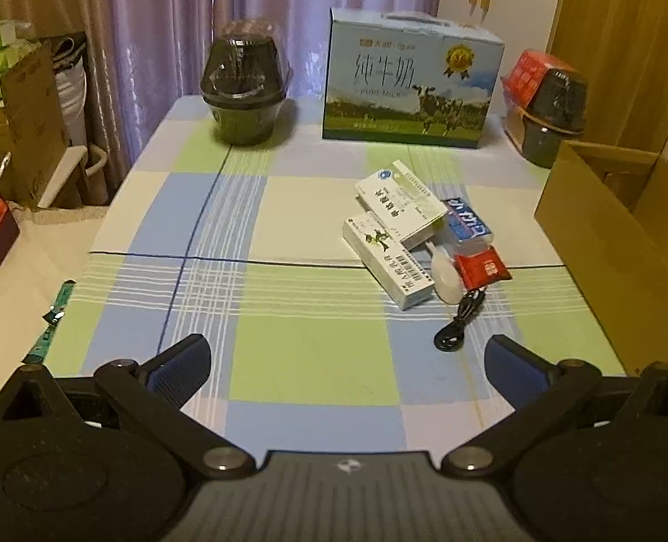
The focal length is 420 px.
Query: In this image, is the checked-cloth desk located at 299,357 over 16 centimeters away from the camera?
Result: yes
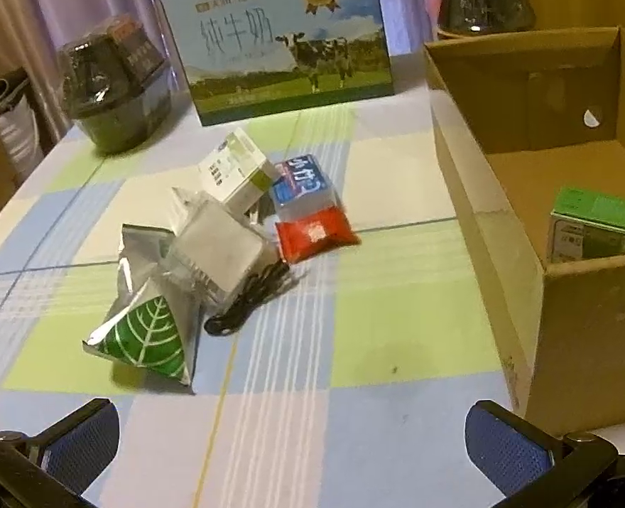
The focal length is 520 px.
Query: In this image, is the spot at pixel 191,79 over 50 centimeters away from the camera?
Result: yes
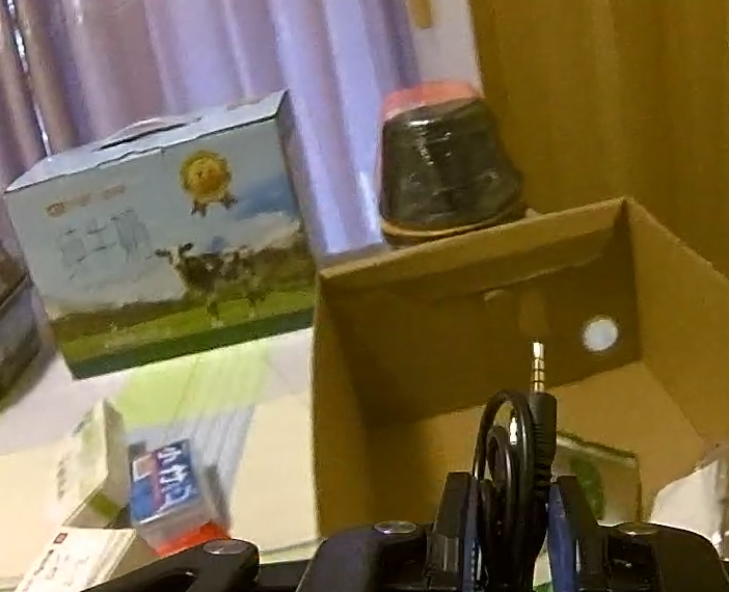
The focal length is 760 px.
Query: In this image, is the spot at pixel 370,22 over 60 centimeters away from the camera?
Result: yes
